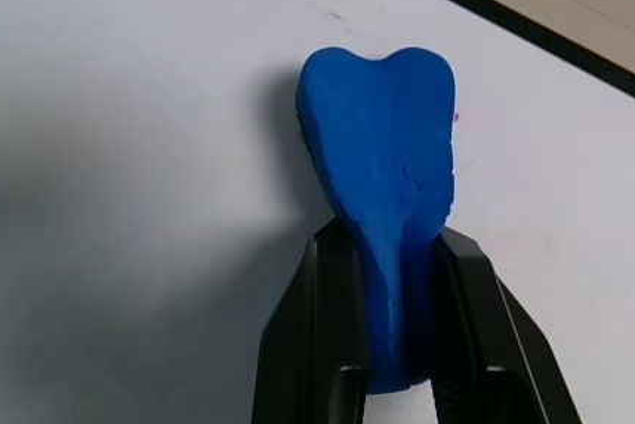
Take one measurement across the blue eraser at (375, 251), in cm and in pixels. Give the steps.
True size ≈ 7.3 cm
Opposite edges: (375, 60), (375, 393)
Size in the image = 393 - 60 = 333 px
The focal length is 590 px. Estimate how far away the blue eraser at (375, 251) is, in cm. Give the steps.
Depth = focal length × true size / size in the image = 590 × 7.3 / 333 = 12.9 cm
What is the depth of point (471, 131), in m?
0.168
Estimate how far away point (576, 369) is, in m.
0.156
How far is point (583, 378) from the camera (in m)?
0.156
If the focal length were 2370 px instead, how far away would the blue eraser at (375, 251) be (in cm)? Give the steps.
Depth = focal length × true size / size in the image = 2370 × 7.3 / 333 = 52.0 cm
